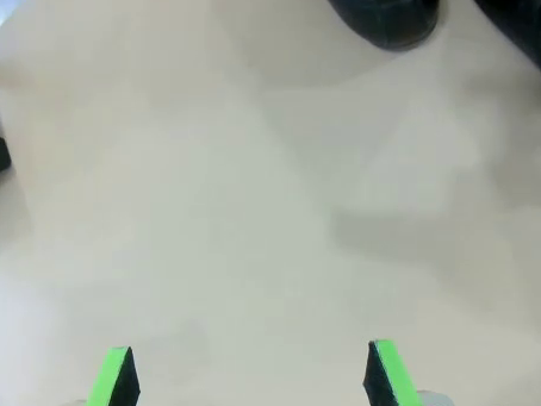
Looking at the surface at column 511, row 185 and the table at column 221, row 173, the one further back is the table at column 221, row 173.
In this photo, of the surface at column 399, row 118 and the surface at column 88, row 100, the one closer to the camera is the surface at column 399, row 118.
Out of the surface at column 105, row 195 and the surface at column 16, row 287, closest to the camera is the surface at column 105, row 195.
The camera is separated from the surface at column 293, row 372 by 35.4 cm.
The surface at column 113, row 245 appears at a camera distance of 40.6 cm.
